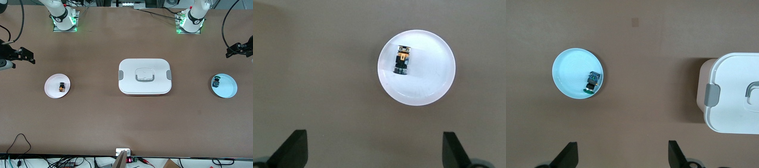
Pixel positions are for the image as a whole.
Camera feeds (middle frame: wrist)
Tell me which way, left or right, the TCP should go for the plate at (429, 82).
A: left
B: right
B
what correction lines the end effector up with the switch at (402, 59)? horizontal and vertical
A: left 4 centimetres, up 0 centimetres
B: right 4 centimetres, up 0 centimetres
B
Tell me the distance between the camera and the plate at (429, 82).
A: 17 centimetres
B: 31 centimetres
C: 56 centimetres
C
What depth would a depth sensor at the camera report for the switch at (402, 59)?
A: 13 centimetres
B: 54 centimetres
C: 110 centimetres
D: 26 centimetres
B
